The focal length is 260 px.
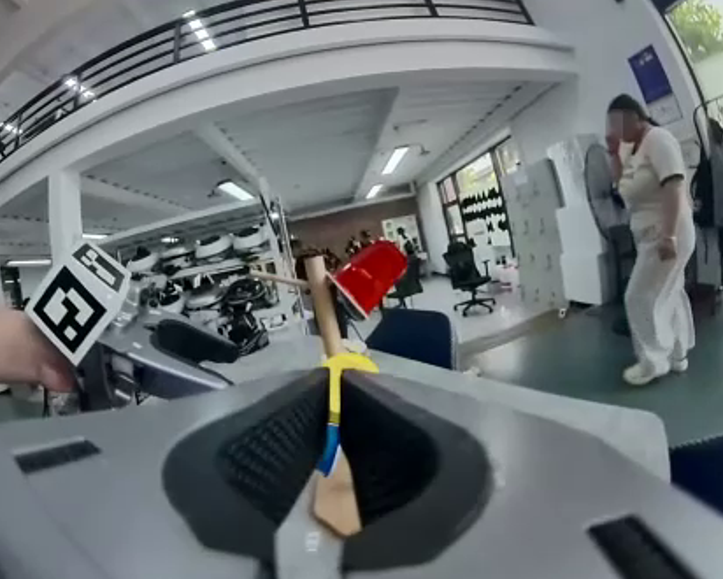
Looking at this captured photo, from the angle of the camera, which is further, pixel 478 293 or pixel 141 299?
pixel 478 293

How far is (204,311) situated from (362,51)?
241.1 centimetres

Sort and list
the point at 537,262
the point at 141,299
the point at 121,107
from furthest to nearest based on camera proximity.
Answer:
1. the point at 537,262
2. the point at 121,107
3. the point at 141,299

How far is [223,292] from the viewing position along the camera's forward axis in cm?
198.7

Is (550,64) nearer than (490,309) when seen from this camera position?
Yes

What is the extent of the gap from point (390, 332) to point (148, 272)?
2.059 meters

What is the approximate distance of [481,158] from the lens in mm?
4442

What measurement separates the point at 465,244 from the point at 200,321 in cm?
399.9

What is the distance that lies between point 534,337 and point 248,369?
2.522m

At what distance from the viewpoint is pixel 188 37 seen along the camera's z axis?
154.5cm

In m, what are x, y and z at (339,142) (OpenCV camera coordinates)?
(-0.304, -2.135, 3.462)

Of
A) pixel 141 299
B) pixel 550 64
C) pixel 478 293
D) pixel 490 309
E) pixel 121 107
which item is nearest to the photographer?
pixel 141 299

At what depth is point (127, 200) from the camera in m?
3.030

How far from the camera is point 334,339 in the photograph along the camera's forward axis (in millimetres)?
298

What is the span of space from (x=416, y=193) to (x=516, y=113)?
8.988 feet

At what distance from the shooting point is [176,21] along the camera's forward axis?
1445mm

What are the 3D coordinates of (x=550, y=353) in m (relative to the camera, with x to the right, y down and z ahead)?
(1.520, 0.564, 1.941)

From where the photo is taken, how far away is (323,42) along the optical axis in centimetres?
144.6

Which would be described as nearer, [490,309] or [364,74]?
[364,74]

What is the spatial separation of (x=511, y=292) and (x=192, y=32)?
17.960 feet

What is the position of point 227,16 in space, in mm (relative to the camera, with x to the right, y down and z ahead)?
(-1312, -2636, 1552)

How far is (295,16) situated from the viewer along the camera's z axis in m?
1.609

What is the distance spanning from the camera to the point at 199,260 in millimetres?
1878
